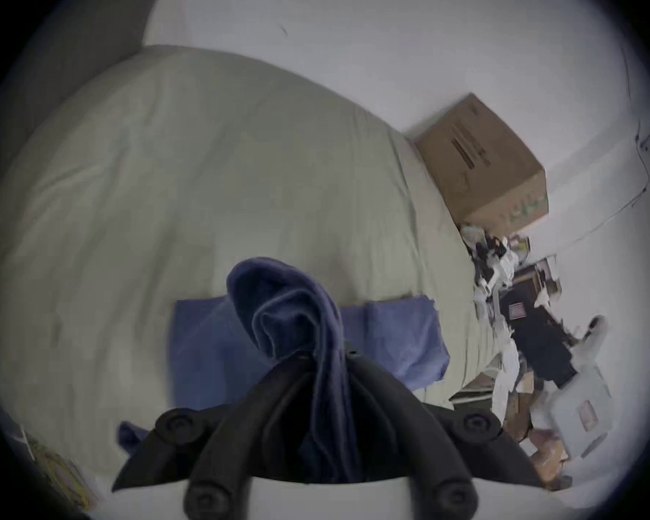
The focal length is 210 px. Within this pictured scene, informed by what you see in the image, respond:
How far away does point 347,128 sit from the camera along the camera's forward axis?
1.901ft

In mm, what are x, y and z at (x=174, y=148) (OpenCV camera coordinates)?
(-242, -177, 242)

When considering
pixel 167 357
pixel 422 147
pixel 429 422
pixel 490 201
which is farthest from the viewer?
pixel 422 147

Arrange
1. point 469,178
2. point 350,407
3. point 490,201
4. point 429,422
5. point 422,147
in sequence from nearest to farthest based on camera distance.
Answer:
point 429,422
point 350,407
point 490,201
point 469,178
point 422,147

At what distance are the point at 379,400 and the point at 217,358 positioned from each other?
186 mm

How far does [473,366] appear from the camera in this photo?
0.449m

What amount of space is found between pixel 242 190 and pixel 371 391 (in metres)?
0.301

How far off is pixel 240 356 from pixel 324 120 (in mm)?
613

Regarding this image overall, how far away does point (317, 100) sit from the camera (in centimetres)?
58.2

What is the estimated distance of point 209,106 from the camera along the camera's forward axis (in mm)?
314

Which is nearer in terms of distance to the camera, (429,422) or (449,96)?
(429,422)

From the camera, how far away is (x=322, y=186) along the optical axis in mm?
385

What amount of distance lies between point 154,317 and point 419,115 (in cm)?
129.4

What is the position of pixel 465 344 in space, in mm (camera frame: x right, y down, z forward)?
(390, 237, 462)

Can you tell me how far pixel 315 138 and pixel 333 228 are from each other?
0.262m

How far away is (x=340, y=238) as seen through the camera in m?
0.352

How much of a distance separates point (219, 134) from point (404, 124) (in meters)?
1.027

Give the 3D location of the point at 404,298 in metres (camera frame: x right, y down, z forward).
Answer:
(0.156, 0.077, 0.381)

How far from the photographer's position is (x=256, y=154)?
1.075 ft

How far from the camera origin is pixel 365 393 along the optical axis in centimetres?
6.7

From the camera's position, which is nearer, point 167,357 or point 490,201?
point 167,357

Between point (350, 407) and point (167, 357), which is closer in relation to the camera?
point (350, 407)

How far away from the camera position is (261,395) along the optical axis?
2.46 inches
